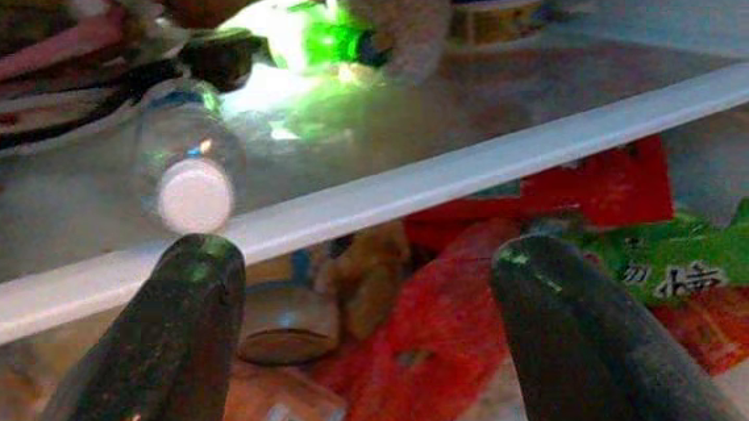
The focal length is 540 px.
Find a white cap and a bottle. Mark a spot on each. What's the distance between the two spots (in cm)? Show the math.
White cap: at (194, 191), depth ≈ 21.4 cm
Bottle: at (188, 155), depth ≈ 23.0 cm
Offset across the image ≈ 1.8 cm
Depth offset = 23.0 - 21.4 = 1.6 cm
Total distance = sqrt(offset across the image^2 + depth offset^2) = sqrt(1.8^2 + 1.6^2) = 2.4 cm
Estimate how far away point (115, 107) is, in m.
0.391
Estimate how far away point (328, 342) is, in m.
0.369
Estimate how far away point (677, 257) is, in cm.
34.8
